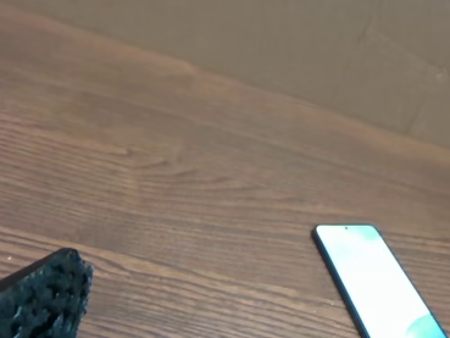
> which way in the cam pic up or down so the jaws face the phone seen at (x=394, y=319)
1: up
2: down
2
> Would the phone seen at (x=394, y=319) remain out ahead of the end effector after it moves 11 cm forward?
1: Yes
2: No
1
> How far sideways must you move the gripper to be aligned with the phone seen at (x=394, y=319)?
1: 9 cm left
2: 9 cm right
2
